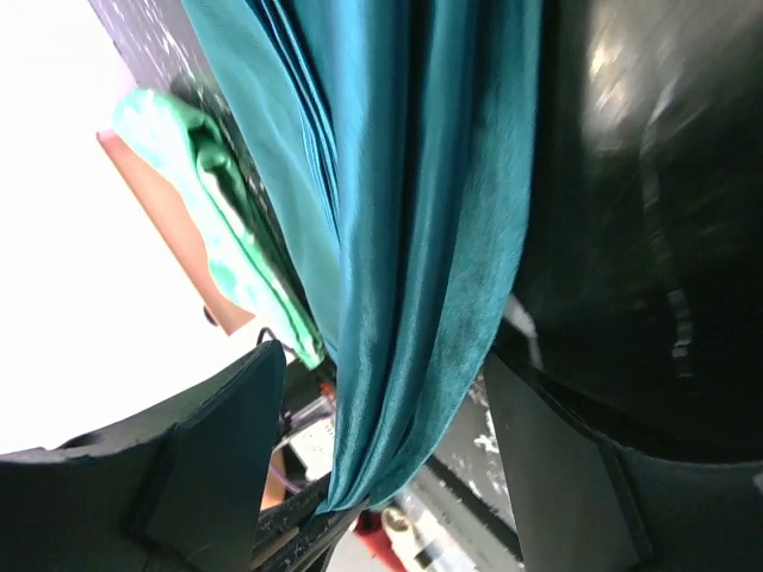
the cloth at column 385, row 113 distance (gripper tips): 0.079m.
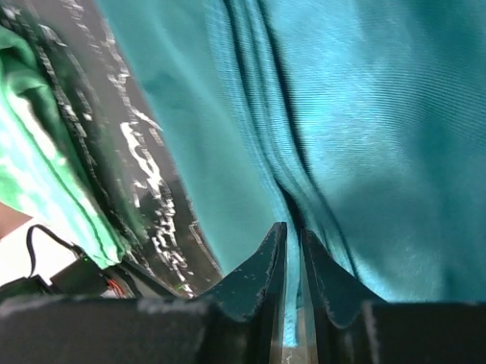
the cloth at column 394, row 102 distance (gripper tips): 0.071m.
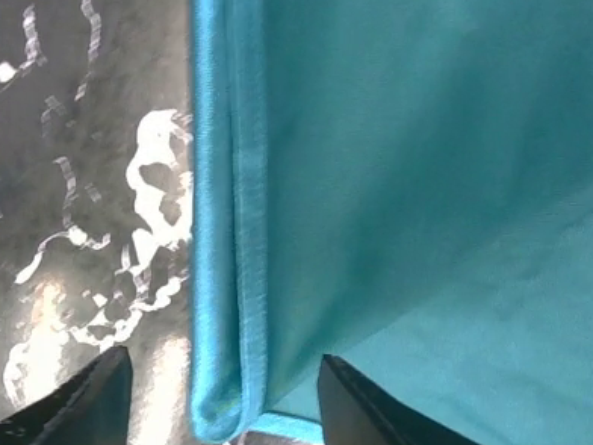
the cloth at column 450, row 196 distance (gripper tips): 0.075m.
